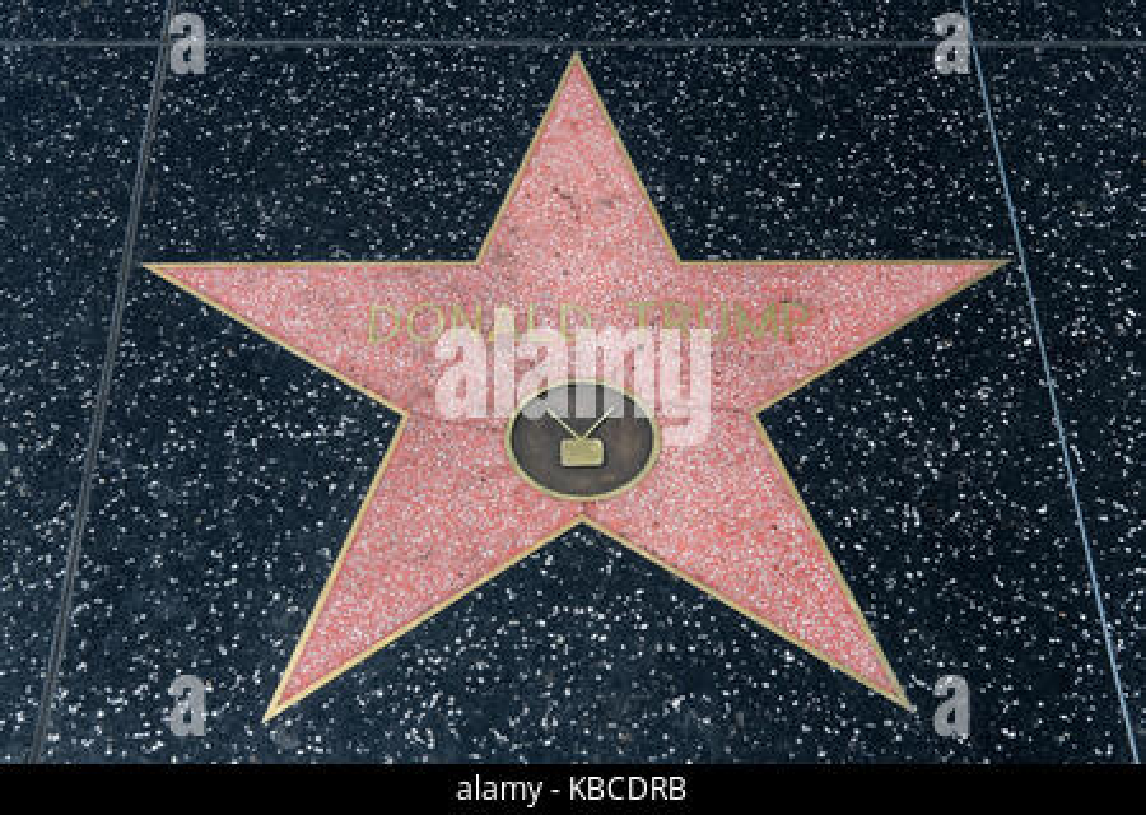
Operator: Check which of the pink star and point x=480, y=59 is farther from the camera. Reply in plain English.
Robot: Depth comparison of the pink star and point x=480, y=59: the farther is point x=480, y=59.
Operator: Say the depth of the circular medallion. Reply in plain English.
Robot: The distance between the lens and the circular medallion is 1.59 metres.
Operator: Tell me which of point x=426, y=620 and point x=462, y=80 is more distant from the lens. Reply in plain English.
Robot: Ranking point x=426, y=620 and point x=462, y=80 by depth, the farther comes out as point x=462, y=80.
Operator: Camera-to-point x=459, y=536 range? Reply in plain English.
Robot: From the viewpoint of this photo, point x=459, y=536 is 1.55 metres away.
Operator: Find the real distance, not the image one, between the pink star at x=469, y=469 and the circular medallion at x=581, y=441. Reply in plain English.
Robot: The distance separating the pink star at x=469, y=469 and the circular medallion at x=581, y=441 is roughly 0.11 metres.
